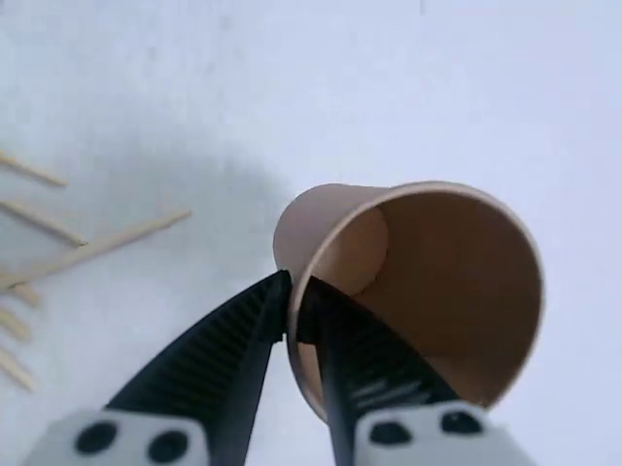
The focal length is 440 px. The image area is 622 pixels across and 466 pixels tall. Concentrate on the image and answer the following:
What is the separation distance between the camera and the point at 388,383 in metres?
0.09

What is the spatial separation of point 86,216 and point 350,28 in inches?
7.06

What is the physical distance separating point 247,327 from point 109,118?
16.1 centimetres

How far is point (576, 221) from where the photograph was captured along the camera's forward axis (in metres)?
0.30

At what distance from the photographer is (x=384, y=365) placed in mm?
97

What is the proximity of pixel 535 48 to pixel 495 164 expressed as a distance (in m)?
0.09

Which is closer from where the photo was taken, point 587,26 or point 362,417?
point 362,417

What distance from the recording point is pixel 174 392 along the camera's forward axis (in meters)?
0.09

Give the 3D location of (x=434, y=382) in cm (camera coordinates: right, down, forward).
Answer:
(2.4, 3.1, 9.2)

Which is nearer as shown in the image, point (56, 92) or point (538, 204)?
point (56, 92)

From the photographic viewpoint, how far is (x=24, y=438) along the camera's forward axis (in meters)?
0.20

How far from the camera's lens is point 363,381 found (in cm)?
9.3

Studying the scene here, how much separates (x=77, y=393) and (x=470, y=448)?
0.20 metres

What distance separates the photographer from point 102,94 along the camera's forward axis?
0.22m

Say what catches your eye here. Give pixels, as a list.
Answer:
- plain cup (457, 291)

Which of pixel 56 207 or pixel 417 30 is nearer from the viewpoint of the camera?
pixel 56 207

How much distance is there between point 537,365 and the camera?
0.28m

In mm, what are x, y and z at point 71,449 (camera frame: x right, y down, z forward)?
(-40, 35, 70)
